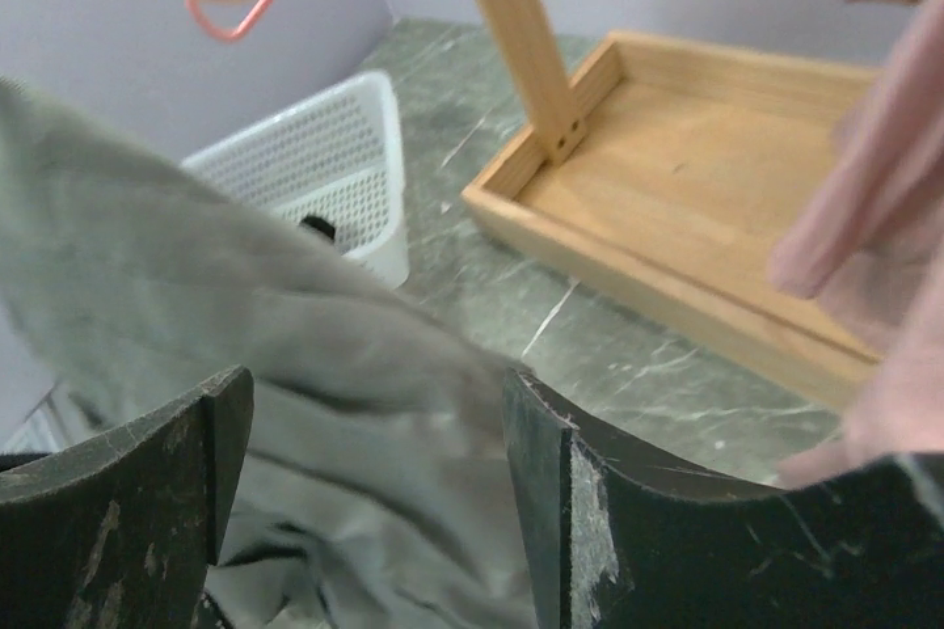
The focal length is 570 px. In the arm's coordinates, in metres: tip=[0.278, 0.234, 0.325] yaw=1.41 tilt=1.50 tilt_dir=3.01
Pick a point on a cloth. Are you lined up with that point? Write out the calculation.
Cloth: pixel (165, 287)
Spot straight below the gripper: (586, 585)
Offset right in the picture ≈ -0.112 m
Offset up in the picture ≈ 0.080 m
Picture right, in the arm's axes = (cos(yaw), sin(yaw)) = (cos(1.41), sin(1.41)) = (0.160, 0.987)
Picture up, in the arm's axes = (-sin(yaw), cos(yaw)) = (-0.987, 0.160)
Move = offset right × picture right + offset up × picture up = -0.112 × (0.160, 0.987) + 0.080 × (-0.987, 0.160) = (-0.097, -0.098) m
Target = tip + move = (0.278, 0.234) + (-0.097, -0.098) = (0.181, 0.136) m
Distance to move = √((-0.097)² + (-0.098)²) = 0.138 m
Lined up (within 0.02 m)? 0.138 ≥ 0.02, so no
